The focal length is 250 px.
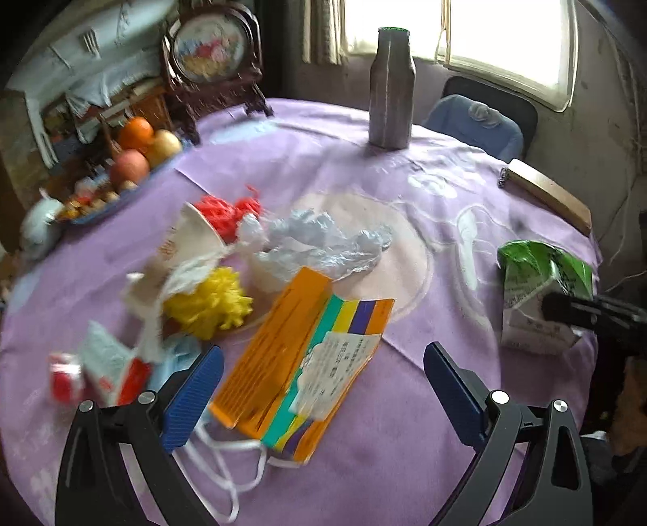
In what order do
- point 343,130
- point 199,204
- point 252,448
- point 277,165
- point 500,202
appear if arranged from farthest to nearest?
1. point 343,130
2. point 277,165
3. point 500,202
4. point 199,204
5. point 252,448

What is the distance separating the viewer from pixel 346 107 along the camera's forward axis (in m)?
1.251

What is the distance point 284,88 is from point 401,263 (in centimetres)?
182.5

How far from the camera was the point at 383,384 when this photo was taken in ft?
0.430

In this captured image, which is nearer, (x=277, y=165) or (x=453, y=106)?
(x=277, y=165)

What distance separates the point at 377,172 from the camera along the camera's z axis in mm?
286

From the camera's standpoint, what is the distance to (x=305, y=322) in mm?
140

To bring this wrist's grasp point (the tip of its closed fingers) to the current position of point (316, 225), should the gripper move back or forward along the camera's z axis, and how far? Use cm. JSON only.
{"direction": "forward", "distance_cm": 3.2}

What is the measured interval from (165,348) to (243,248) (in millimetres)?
80

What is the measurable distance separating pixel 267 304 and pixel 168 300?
0.236ft

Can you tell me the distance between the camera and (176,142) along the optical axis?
1.181 ft

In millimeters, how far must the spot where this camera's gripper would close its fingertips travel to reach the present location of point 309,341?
10

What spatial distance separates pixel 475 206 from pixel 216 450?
0.323m

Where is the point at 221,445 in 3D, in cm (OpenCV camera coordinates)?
(-5.9, 9.8, 10.8)

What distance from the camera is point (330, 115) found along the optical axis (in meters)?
0.472

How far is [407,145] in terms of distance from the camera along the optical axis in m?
0.340

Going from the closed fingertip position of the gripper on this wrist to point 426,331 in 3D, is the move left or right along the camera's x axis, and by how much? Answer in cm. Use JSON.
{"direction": "right", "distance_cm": 6.7}

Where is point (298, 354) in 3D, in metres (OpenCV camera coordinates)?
(-0.015, 0.043, 0.131)

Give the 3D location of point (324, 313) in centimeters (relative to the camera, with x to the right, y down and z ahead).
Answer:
(0.0, 2.3, 14.4)

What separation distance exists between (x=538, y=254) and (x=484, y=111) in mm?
825

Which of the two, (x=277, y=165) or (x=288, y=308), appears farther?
(x=277, y=165)

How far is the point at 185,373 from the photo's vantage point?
79mm

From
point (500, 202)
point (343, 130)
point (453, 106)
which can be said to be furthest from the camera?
point (453, 106)

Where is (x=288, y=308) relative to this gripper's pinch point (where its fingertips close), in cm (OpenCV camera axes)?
(-2.1, -1.5, 1.5)

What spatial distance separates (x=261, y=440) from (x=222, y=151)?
0.443 metres

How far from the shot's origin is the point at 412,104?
0.294 meters

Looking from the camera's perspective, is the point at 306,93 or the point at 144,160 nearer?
the point at 144,160
